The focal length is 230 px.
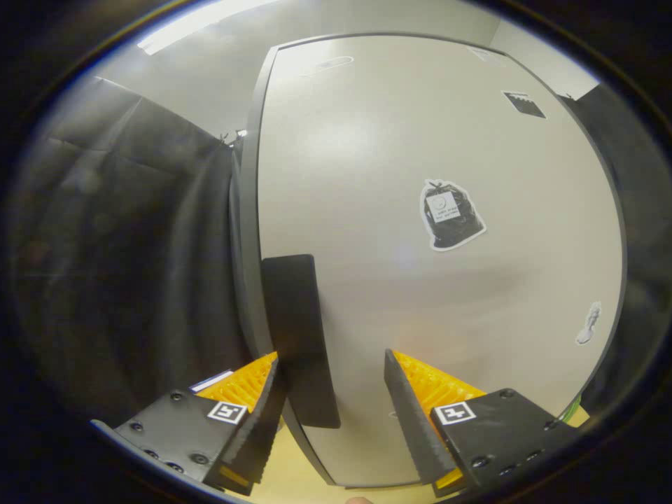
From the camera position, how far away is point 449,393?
0.250 feet

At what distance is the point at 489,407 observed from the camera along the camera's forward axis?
5.0 centimetres

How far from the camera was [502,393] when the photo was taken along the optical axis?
0.186 feet

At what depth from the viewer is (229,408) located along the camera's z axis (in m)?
0.06

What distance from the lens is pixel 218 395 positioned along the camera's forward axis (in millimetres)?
75

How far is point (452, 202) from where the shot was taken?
0.15 metres

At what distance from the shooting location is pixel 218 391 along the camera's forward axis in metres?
0.08

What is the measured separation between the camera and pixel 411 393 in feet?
0.27
